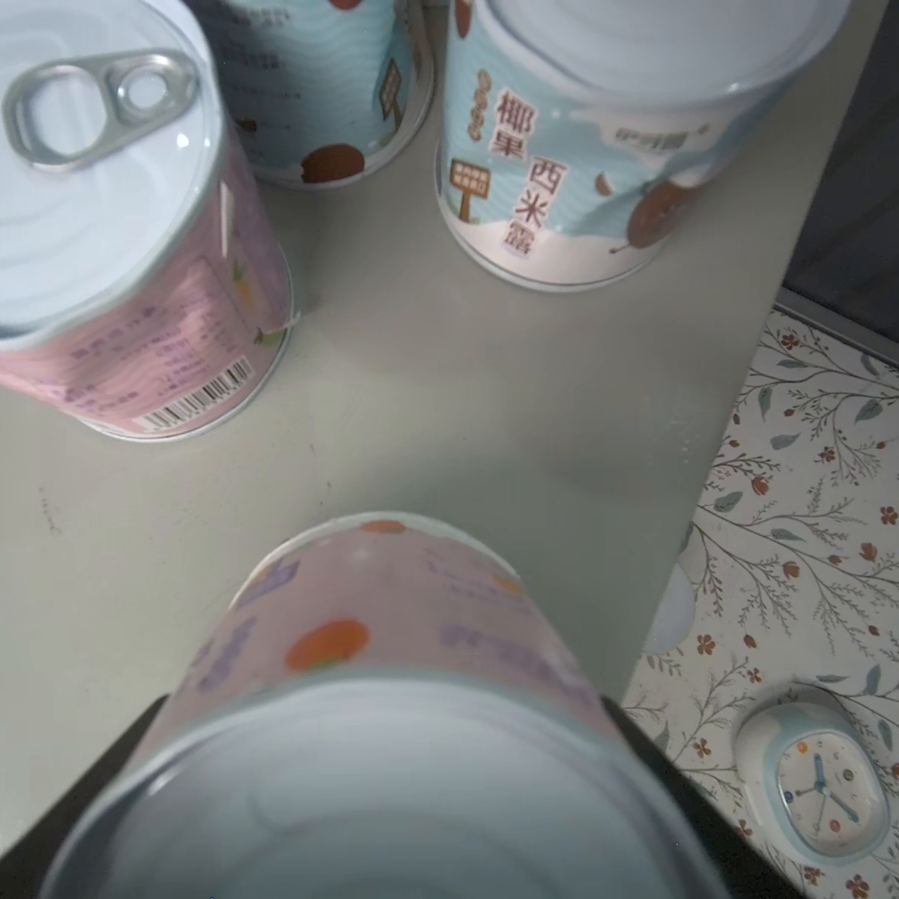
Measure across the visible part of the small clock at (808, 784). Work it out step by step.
True span ≈ 10.3 cm
Edges: (748, 806), (871, 763)
Span in pixels = √((871 − 748)² + (806 − 763)²) = 130 px
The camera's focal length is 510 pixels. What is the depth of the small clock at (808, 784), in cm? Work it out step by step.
Depth = focal length × true span ÷ span in pixels = 510 × 10.3 ÷ 130 = 40.4 cm
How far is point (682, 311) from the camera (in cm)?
14.4
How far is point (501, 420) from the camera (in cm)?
13.8
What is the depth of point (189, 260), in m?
0.087
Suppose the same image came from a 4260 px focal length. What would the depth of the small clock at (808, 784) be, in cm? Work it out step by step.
Depth = focal length × true span ÷ span in pixels = 4260 × 10.3 ÷ 130 = 337.5 cm
